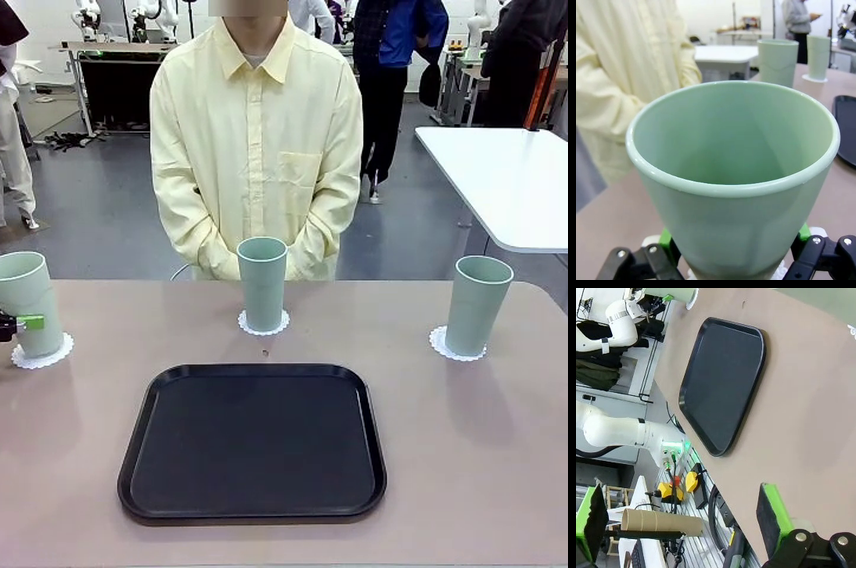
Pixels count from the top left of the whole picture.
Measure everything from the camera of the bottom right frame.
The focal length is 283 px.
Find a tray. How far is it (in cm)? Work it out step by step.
Location: (724, 384)
Endpoints: (701, 440), (739, 324)
Apparent size = sqrt((739 - 701)**2 + (440 - 324)**2) = 122 px
Actual size ~ 26.5 cm
Distance = focal length * actual size / apparent size = 283 * 26.5 / 122 = 61.5 cm
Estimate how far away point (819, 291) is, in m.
0.199
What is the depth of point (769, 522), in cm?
11.2
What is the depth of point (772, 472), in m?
0.404
